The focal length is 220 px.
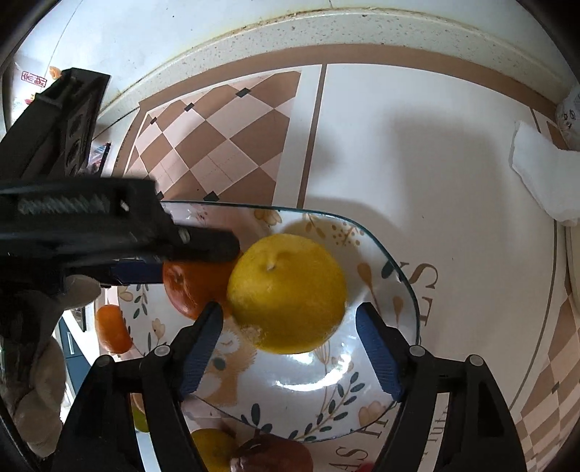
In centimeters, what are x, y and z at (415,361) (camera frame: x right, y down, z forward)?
(4.6, 4.1, 6.3)

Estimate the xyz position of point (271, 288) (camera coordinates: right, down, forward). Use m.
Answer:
(-0.007, 0.017, 0.093)

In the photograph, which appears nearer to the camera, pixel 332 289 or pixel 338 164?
pixel 332 289

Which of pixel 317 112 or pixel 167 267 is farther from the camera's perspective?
pixel 317 112

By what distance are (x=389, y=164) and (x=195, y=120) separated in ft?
0.680

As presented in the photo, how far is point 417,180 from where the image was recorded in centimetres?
12.8

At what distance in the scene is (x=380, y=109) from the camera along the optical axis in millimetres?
139

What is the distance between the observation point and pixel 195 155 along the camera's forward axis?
0.200m

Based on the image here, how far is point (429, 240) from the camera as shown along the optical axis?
0.405 ft

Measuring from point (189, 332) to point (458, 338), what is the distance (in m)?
0.161

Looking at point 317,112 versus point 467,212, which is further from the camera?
point 317,112

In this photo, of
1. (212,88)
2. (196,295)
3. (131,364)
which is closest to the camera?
(131,364)

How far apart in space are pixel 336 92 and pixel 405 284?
6.22 inches

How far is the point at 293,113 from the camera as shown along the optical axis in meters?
0.165

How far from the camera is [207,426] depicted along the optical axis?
17.3 cm

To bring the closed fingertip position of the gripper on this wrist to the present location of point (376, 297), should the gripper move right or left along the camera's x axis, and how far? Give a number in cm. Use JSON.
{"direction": "right", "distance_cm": 4.9}

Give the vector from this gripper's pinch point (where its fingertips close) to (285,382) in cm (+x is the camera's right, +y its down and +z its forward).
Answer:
(-0.3, 6.1, 1.1)

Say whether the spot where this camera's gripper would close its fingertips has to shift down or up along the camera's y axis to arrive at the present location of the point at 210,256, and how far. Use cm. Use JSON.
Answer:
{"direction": "up", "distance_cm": 3.1}

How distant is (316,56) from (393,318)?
0.774ft

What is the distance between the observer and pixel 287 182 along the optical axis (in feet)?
0.530

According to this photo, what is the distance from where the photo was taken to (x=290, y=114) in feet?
0.544

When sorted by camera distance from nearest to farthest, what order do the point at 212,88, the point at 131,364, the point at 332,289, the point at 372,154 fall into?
the point at 131,364 → the point at 332,289 → the point at 372,154 → the point at 212,88

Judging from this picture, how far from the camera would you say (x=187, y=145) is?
0.679 ft

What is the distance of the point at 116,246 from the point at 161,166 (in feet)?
0.675

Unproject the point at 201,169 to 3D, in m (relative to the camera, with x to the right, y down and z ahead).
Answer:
(-0.083, -0.074, 0.194)

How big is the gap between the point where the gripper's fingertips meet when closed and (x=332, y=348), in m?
0.040

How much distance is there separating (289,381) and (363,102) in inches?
8.61
